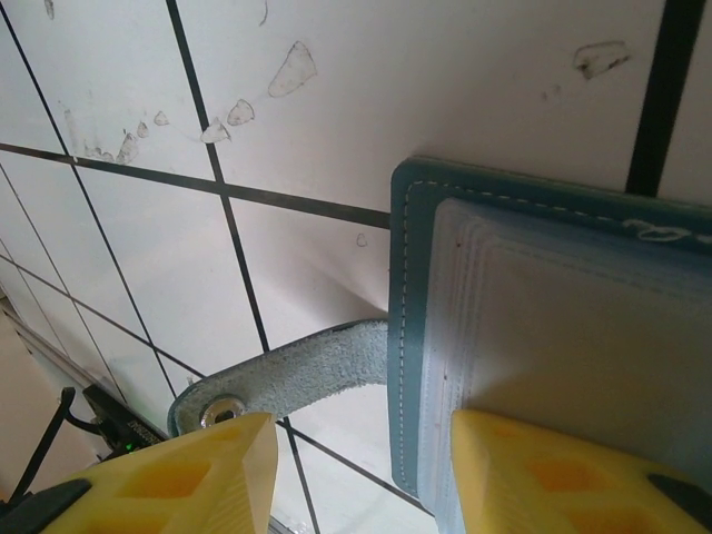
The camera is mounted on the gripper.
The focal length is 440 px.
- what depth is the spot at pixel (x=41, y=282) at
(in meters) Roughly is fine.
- The camera is 0.32 meters from the spot at pixel (x=41, y=282).
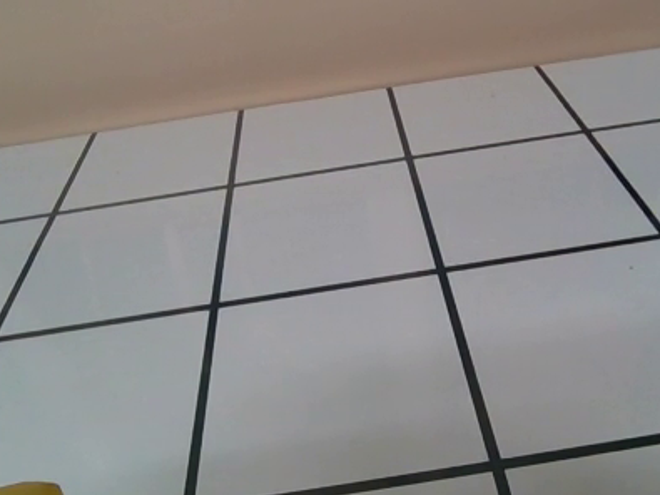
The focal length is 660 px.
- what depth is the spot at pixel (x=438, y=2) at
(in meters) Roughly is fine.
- The camera is 0.44 meters from the spot at pixel (x=438, y=2).
